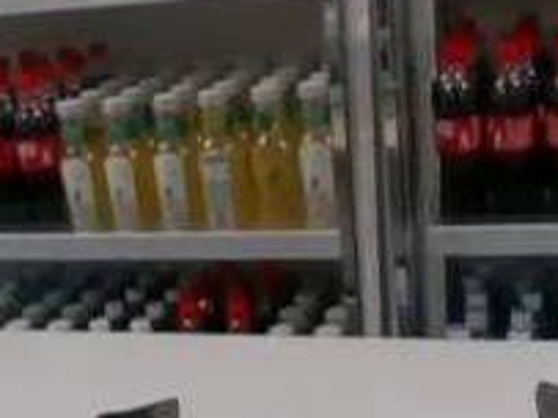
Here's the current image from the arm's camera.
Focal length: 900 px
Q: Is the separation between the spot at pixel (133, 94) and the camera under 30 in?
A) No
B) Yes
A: A) No
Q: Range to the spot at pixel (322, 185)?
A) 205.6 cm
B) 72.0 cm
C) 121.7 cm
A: C) 121.7 cm
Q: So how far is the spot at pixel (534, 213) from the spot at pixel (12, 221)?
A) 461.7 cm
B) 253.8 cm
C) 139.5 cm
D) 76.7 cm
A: D) 76.7 cm
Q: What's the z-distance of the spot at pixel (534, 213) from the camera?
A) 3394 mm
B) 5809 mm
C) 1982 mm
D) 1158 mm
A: D) 1158 mm
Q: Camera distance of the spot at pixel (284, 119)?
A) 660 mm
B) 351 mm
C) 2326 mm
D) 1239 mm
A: D) 1239 mm
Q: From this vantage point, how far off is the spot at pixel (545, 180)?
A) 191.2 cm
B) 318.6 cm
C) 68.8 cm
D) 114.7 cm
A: D) 114.7 cm
